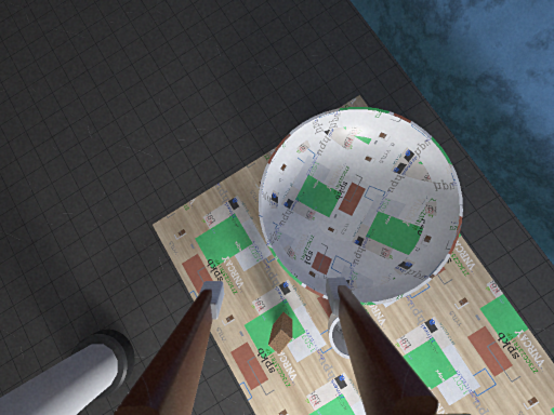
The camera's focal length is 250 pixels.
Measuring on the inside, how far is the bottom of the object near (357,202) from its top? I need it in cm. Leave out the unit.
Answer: 7.1
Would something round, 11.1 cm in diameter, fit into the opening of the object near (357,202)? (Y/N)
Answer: Y
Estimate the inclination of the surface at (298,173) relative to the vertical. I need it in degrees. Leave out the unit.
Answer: 56
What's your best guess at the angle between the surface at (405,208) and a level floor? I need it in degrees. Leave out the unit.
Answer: 31
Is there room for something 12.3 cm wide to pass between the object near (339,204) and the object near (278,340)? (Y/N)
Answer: N
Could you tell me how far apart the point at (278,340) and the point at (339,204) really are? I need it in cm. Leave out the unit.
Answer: 20.5
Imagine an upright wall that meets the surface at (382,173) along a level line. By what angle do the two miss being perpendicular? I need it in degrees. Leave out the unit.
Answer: 29
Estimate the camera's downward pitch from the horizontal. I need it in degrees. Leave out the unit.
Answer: 83
